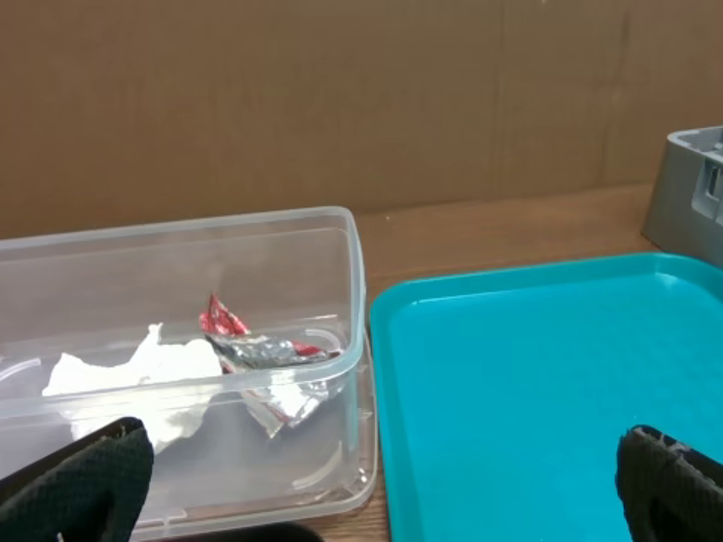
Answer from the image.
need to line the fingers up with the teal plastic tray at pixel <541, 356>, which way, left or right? right
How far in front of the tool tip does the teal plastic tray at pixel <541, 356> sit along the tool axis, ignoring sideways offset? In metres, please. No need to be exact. 0.23
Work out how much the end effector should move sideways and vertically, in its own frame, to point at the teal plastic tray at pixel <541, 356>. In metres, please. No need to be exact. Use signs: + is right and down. 0.11, 0.14
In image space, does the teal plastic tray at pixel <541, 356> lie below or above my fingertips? above
